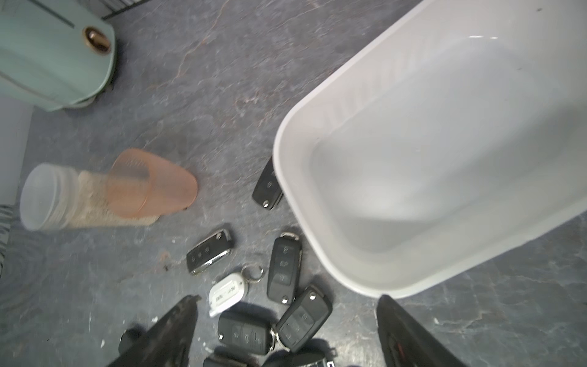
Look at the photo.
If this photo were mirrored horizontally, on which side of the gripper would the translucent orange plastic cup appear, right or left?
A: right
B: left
A
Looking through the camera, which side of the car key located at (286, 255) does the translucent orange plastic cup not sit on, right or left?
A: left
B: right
B
